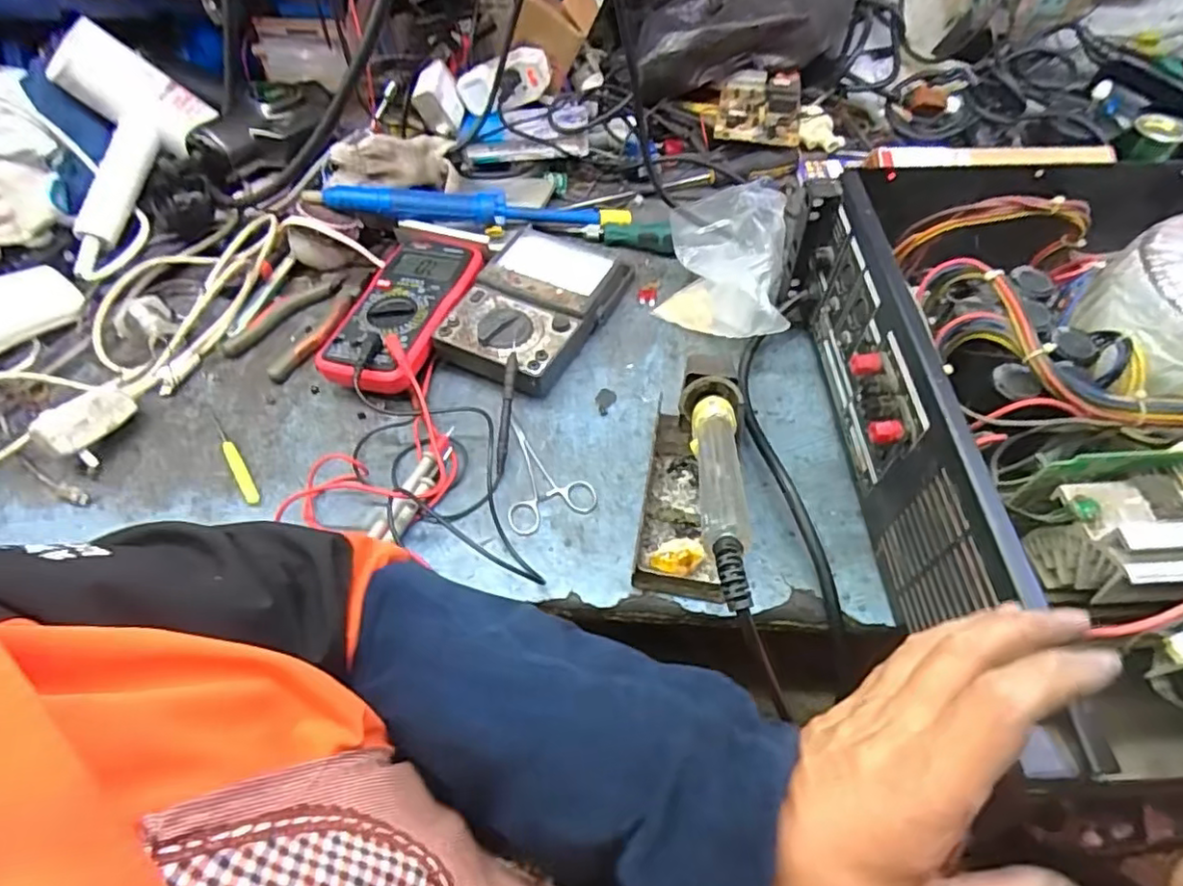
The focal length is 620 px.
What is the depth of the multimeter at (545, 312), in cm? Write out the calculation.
Edge pixels: (583, 243), (481, 376)
Real size parallel to the image plane: about 15.8 cm
Size in the image = sqrt((583 - 481)^2 + (376 - 243)^2) = 168 px
Distance = focal length * real size / size in the image = 620 * 15.8 / 168 = 58.3 cm
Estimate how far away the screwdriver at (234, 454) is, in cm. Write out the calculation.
Edge pixels: (213, 414), (257, 505)
Real size parallel to the image plane: about 8.4 cm
Size in the image = sqrt((257 - 213)^2 + (505 - 414)^2) = 101 px
Distance = focal length * real size / size in the image = 620 * 8.4 / 101 = 51.6 cm
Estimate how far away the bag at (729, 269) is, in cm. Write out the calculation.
Edge pixels: (730, 186), (730, 338)
Real size parallel to the image plane: about 13.8 cm
Size in the image = 338 - 186 = 152 px
Distance = focal length * real size / size in the image = 620 * 13.8 / 152 = 56.3 cm
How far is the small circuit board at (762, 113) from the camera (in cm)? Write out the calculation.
Edge pixels: (717, 107), (801, 107)
Real size parallel to the image plane: about 9.8 cm
Size in the image = 801 - 717 = 84 px
Distance = focal length * real size / size in the image = 620 * 9.8 / 84 = 72.3 cm
